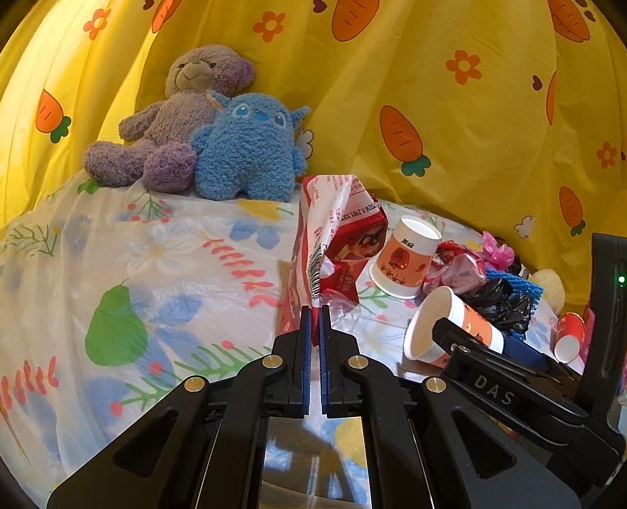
* **the spot at pixel (198, 90) vs the spot at pixel (163, 341) farther:** the spot at pixel (198, 90)
* **the spot at pixel (465, 340) vs the spot at pixel (218, 343) farther:** the spot at pixel (218, 343)
* **the spot at pixel (316, 47) vs the spot at pixel (453, 184) farther:** the spot at pixel (453, 184)
